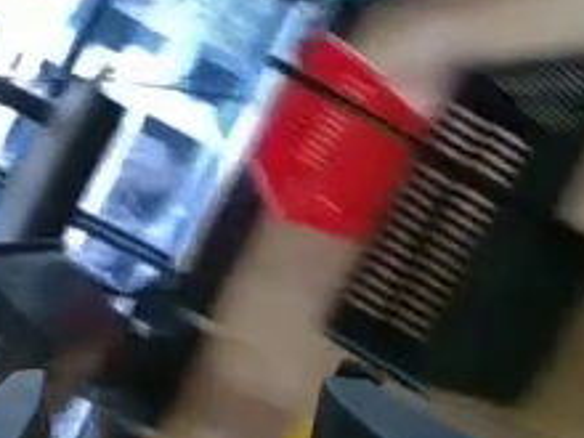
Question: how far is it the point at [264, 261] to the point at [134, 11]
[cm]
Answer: 291

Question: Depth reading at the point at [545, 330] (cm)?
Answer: 39

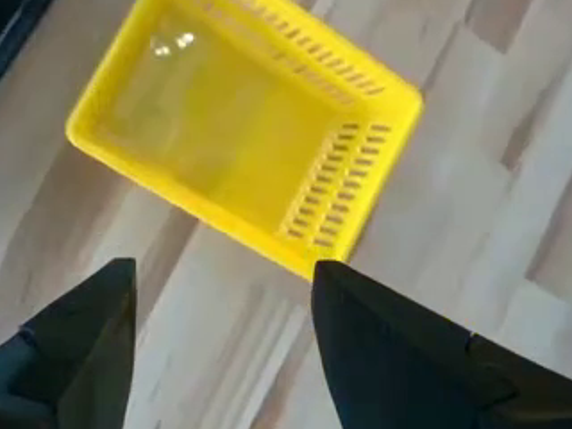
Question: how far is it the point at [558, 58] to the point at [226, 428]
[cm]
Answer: 33

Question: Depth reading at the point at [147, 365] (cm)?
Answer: 33

